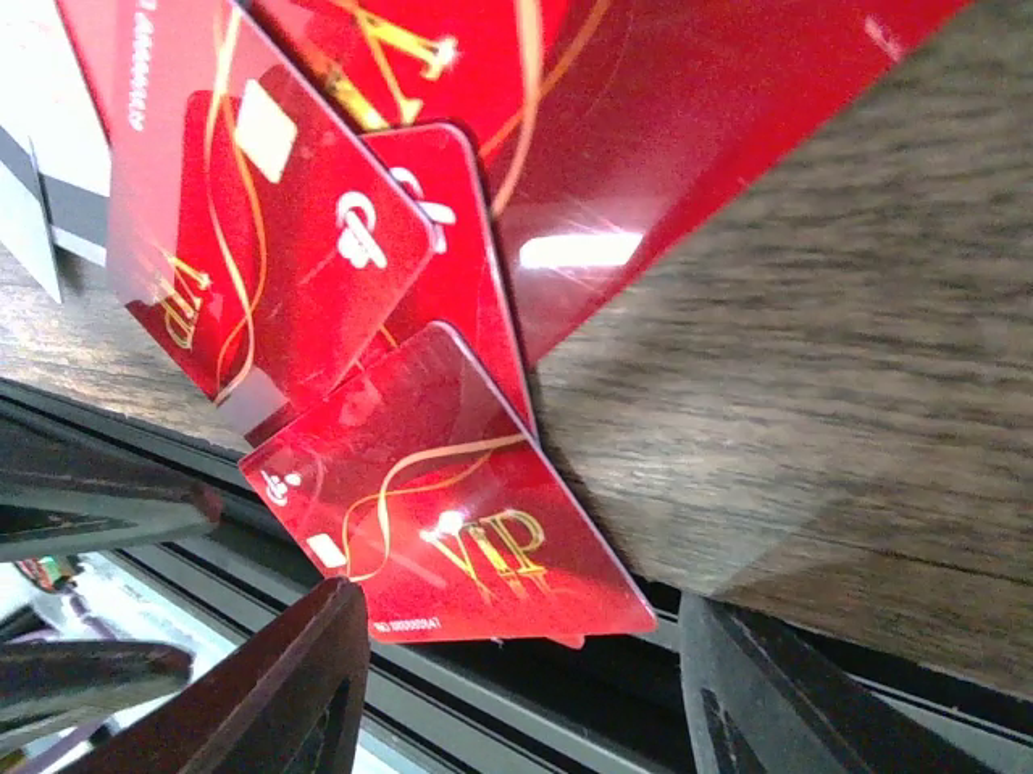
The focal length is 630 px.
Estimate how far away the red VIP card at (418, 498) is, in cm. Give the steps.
Actual size ≈ 5.4 cm
Opposite edges: (339, 389), (516, 635)
Size in pixels = √((516 - 339)² + (635 - 389)²) = 303 px
Depth = focal length · actual size / size in pixels = 630 · 5.4 / 303 = 11.2 cm
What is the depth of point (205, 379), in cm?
13.3
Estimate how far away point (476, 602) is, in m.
0.114
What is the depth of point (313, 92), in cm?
7.3
